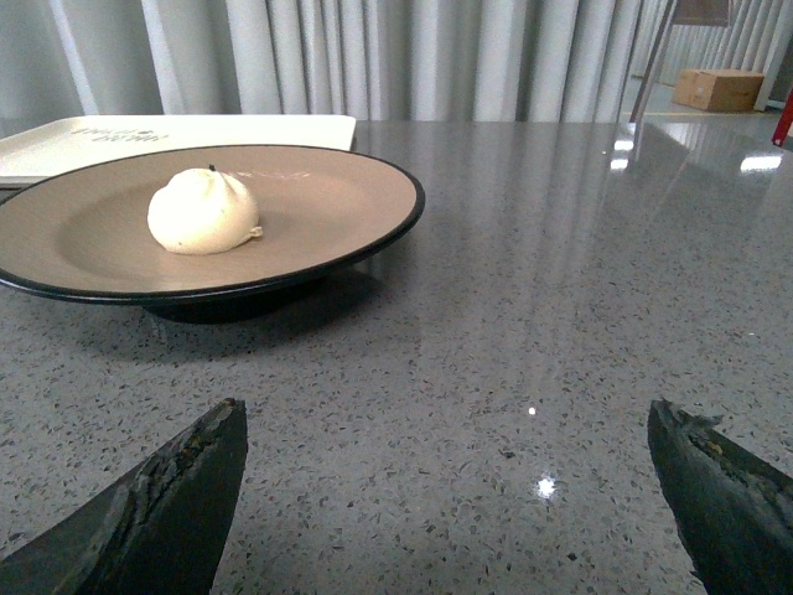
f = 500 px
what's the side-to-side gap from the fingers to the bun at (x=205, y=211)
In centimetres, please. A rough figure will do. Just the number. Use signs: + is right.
-11
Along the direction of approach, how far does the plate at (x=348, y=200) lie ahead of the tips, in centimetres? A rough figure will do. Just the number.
23
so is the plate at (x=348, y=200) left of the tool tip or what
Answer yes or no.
yes
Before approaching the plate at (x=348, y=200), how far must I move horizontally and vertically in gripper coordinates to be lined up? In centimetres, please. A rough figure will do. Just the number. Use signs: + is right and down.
[-4, 3]
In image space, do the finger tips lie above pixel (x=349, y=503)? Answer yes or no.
yes
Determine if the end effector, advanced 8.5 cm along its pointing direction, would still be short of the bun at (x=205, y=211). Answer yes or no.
yes
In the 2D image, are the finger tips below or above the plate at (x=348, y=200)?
below
